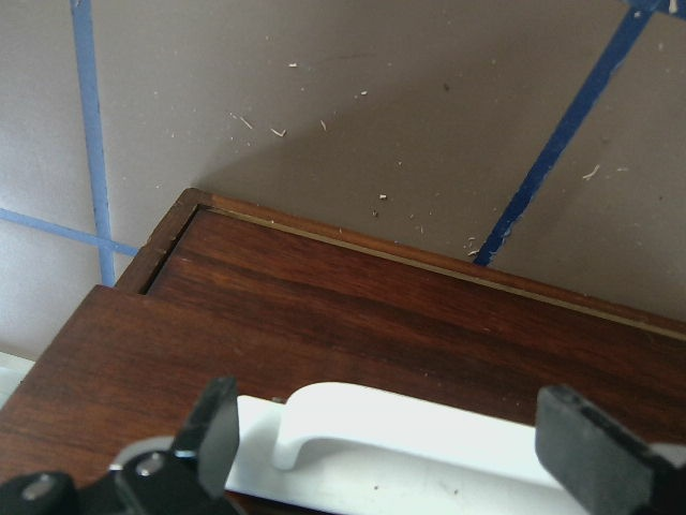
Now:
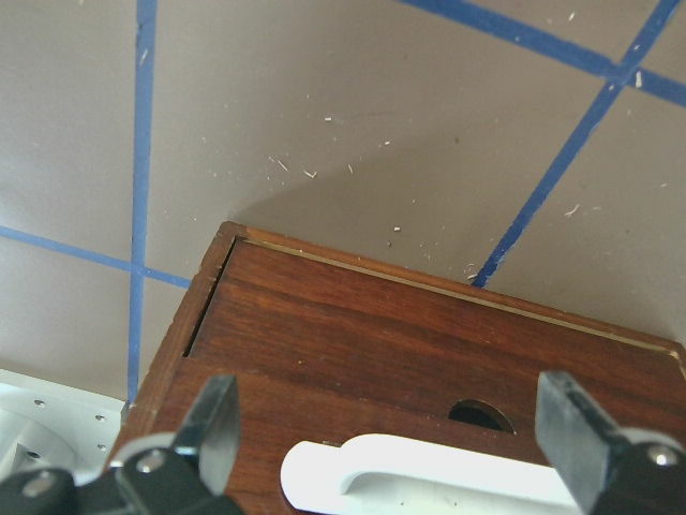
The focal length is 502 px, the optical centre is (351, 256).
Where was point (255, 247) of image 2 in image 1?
[220, 217]
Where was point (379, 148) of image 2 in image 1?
[356, 99]
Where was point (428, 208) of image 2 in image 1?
[417, 172]
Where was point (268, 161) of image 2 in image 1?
[229, 117]
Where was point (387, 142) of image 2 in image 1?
[364, 91]
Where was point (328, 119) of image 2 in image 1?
[293, 65]
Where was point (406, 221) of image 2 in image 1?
[393, 187]
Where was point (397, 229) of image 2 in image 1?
[383, 196]
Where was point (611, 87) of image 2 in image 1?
[637, 14]
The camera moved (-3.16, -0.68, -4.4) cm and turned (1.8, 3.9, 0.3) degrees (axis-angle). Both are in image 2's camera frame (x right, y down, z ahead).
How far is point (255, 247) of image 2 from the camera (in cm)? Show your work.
In image 1: (220, 217)
Lens distortion: small
With the camera's turn undone = (220, 217) rotated by (-1.8, -3.9, -0.3) degrees = (183, 233)
Parallax in x = 183 − 255 = -72 px
Pixels from centre = 183 − 351 = -168 px
Depth = (focal length × move right − pixels from centre × move ahead) / parallax = (502 × (-3.16) − (-168) × (-4.4)) / (-72) = (-1586.32 − 739.2) / (-72) = -2325.52 / (-72) = 32.3 cm
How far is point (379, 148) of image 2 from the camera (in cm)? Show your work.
In image 1: (356, 99)
Lens distortion: small
With the camera's turn undone = (356, 99) rotated by (-1.8, -3.9, -0.3) degrees = (321, 116)
Parallax in x = 321 − 379 = -58 px
Pixels from centre = 321 − 351 = -30 px
Depth = (focal length × move right − pixels from centre × move ahead) / parallax = (502 × (-3.16) − (-30) × (-4.4)) / (-58) = (-1586.32 − 132) / (-58) = -1718.32 / (-58) = 29.6 cm
